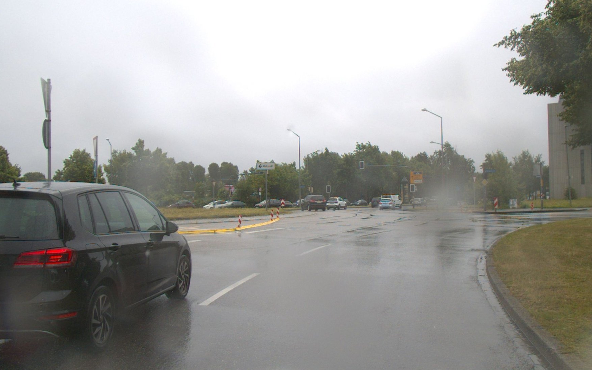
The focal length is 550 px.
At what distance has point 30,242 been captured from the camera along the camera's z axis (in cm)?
440

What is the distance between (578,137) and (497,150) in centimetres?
4611

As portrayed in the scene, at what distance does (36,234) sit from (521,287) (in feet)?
22.1

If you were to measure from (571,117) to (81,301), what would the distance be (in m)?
17.1

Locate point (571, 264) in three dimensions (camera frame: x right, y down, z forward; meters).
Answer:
(5.49, 1.51, 10.83)

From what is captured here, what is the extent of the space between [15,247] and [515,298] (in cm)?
613

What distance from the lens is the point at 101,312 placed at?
178 inches

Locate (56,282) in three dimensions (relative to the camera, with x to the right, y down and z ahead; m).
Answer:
(-1.93, 0.75, 4.43)

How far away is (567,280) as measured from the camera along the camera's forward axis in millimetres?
8756

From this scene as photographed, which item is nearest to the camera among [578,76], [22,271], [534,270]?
[22,271]

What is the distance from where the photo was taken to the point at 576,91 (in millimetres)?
13627

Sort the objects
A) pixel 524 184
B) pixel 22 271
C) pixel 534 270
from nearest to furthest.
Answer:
pixel 22 271 < pixel 534 270 < pixel 524 184

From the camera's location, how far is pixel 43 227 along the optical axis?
14.7 ft

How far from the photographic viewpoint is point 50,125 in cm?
1168

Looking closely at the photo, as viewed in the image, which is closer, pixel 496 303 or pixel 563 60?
pixel 496 303

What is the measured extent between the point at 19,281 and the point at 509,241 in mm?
13759

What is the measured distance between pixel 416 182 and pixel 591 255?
58207mm

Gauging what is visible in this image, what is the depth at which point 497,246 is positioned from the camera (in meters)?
14.1

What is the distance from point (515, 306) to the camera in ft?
22.8

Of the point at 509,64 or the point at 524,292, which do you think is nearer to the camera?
the point at 524,292

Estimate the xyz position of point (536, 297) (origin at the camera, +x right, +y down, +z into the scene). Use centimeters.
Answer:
(327, 145, 737)

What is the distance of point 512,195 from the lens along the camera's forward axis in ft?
198

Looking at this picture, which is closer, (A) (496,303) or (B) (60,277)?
(B) (60,277)
